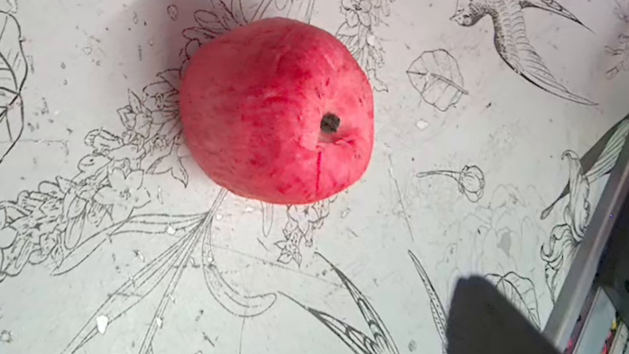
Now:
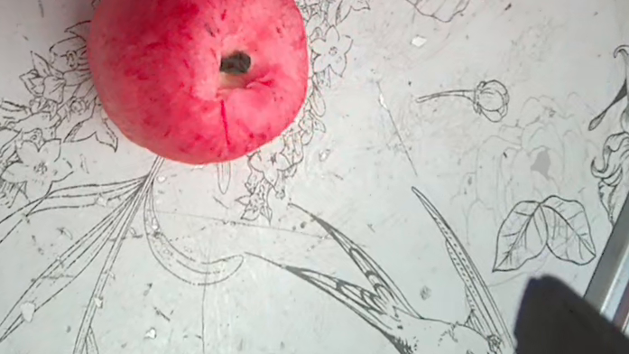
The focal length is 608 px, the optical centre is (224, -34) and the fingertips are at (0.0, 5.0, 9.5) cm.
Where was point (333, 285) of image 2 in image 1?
[343, 330]
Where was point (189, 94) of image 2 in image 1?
[297, 143]
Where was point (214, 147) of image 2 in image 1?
[307, 190]
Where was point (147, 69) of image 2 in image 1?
[263, 117]
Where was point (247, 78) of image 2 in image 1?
[336, 136]
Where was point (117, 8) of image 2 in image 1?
[235, 63]
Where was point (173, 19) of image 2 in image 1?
[291, 80]
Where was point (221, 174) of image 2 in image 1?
[265, 219]
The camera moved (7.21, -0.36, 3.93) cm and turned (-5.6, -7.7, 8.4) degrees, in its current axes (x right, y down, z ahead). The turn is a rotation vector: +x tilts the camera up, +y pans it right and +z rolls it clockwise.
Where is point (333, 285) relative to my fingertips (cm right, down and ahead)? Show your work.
In image 1: (343, 330)
Lens distortion: small
Corrected for the turn = (343, 330) rotated by (5.6, 7.7, -8.4) degrees = (470, 240)
Shift in x = 470 - 333 = 137 px
Pixels from centre = 470 - 224 = 246 px
Depth = (focal length * move right - pixels from centre * move ahead) / shift = (608 * 7.21 - 246 * 3.93) / 137 = (4383.68 - 966.78) / 137 = 3416.9 / 137 = 24.9 cm
Right of the camera ~ 4.5 cm
Down from the camera ~ 12.3 cm
From the fingertips = (right, down, depth) - fingertips = (4.5, 12.3, 24.9) - (0.0, 5.0, 9.5) = (4.5, 7.3, 15.4) cm
Between the fingers? no
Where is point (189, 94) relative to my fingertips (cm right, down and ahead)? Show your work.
In image 1: (297, 143)
Lens distortion: small
Corrected for the turn = (297, 143) rotated by (5.6, 7.7, -8.4) degrees = (400, 66)
Shift in x = 400 - 189 = 211 px
Pixels from centre = 400 - 224 = 176 px
Depth = (focal length * move right - pixels from centre * move ahead) / shift = (608 * 7.21 - 176 * 3.93) / 211 = (4383.68 - 691.68) / 211 = 3692 / 211 = 17.5 cm
Right of the camera ~ -1.0 cm
Down from the camera ~ 3.5 cm
From the fingertips = (right, down, depth) - fingertips = (-1.0, 3.5, 17.5) - (0.0, 5.0, 9.5) = (-1.0, -1.5, 8.0) cm
Between the fingers? no
